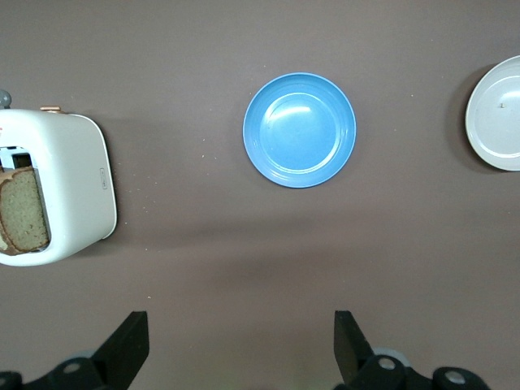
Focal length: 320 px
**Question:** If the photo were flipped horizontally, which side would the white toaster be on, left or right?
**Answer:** right

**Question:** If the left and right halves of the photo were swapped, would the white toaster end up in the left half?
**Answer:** no

